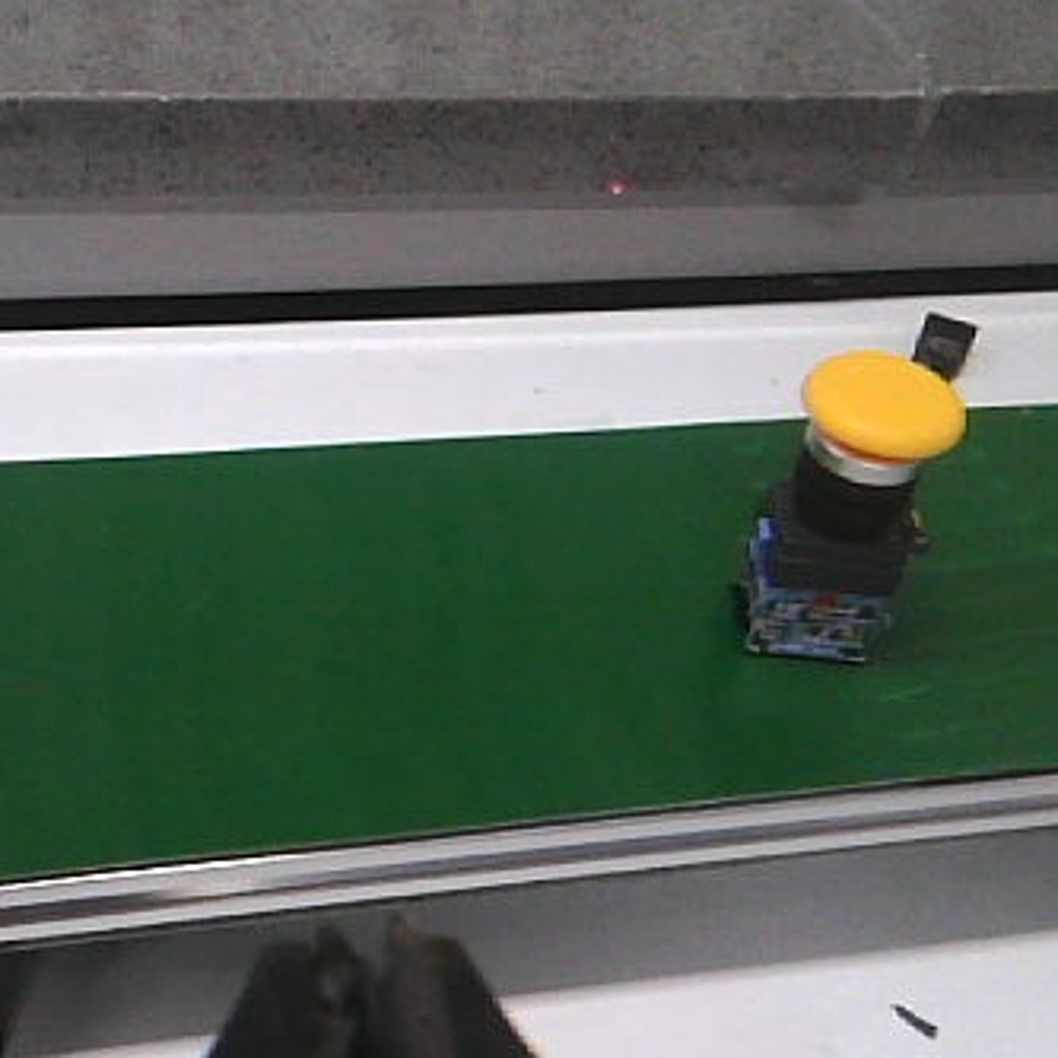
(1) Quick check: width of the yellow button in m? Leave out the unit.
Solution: 0.037
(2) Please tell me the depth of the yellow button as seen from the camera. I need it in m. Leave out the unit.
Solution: 0.369
